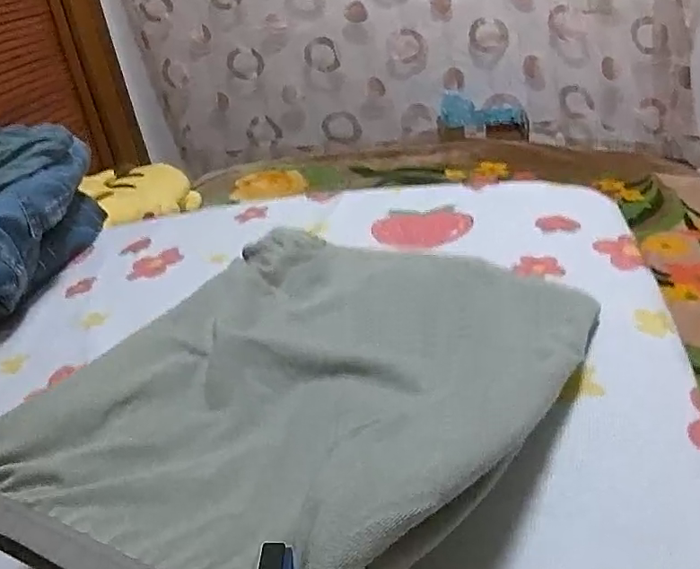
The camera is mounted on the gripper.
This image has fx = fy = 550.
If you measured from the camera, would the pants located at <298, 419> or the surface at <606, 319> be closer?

The pants located at <298, 419>.

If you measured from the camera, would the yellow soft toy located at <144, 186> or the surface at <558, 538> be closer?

The surface at <558, 538>.

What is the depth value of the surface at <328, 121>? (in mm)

Estimated at 2180 mm.

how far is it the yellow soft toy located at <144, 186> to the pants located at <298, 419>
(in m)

That's roughly 1.191 m.

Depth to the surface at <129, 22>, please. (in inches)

About 81.6 in from the camera.

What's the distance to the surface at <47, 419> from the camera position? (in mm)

Roughly 196 mm.

